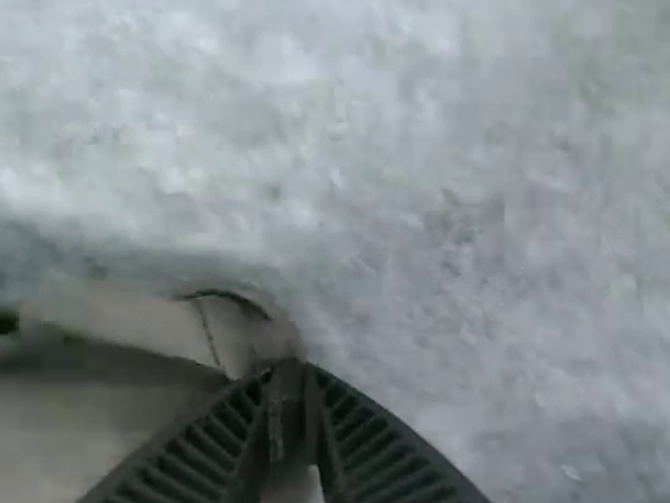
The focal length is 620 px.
Tell me the distance from the viewpoint to the surface at (225, 44). Give it in inches. Reply in plain English.
Answer: The camera is 4.8 inches from the surface at (225, 44).
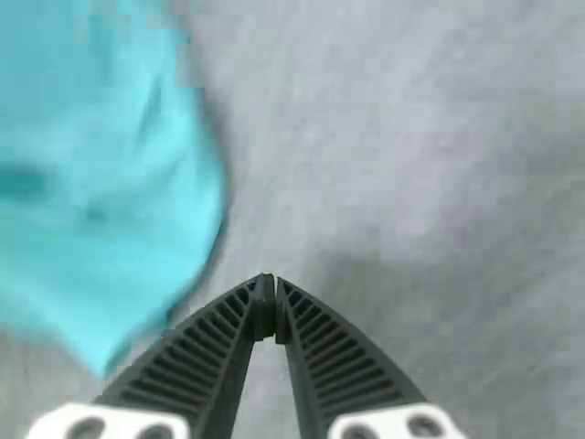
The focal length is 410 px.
Tell me the distance from the viewpoint to the surface at (449, 297). Give it in inches. Reply in plain English.
Answer: The camera is 6.1 inches from the surface at (449, 297).
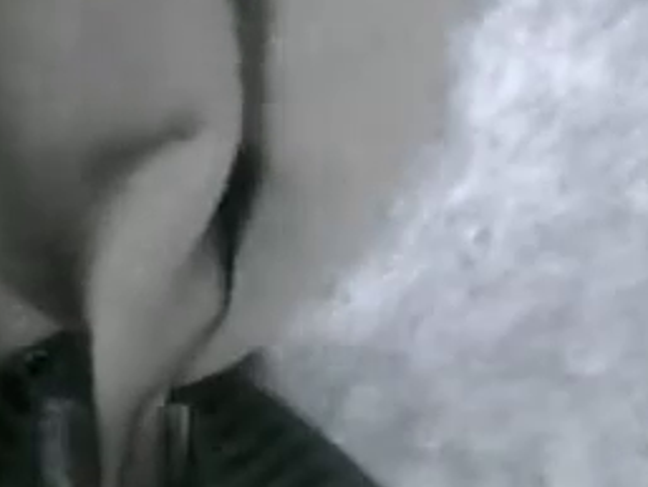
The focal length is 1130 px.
Tell me the distance from the viewpoint to the surface at (434, 478). Give it in inches. Reply in plain English.
Answer: The camera is 5.6 inches from the surface at (434, 478).
